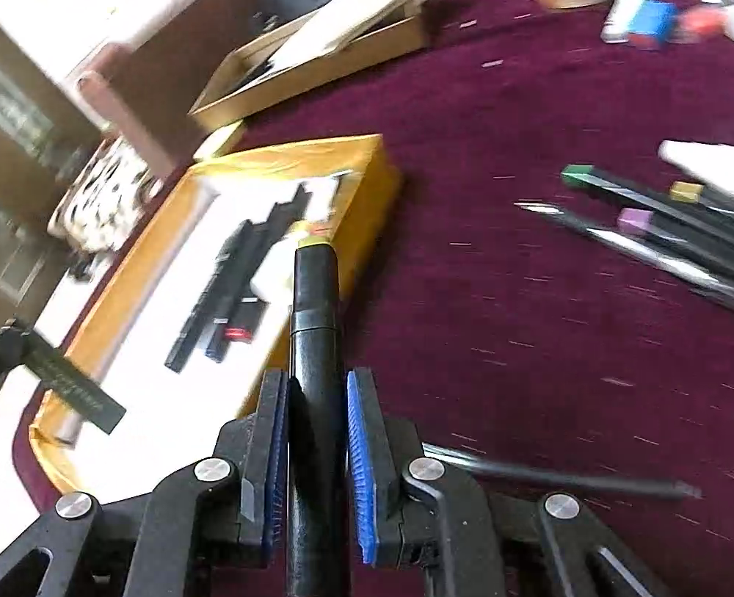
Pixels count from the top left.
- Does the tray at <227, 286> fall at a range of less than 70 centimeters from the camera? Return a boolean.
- true
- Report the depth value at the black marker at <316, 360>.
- Estimated at 12.4 centimeters.
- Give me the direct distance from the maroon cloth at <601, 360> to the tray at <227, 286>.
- approx 26.1 centimeters
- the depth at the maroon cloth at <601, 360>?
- It's 19.0 centimeters away.
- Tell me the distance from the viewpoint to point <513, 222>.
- It's roughly 25.8 centimeters from the lens.
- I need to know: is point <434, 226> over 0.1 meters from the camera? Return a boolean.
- true
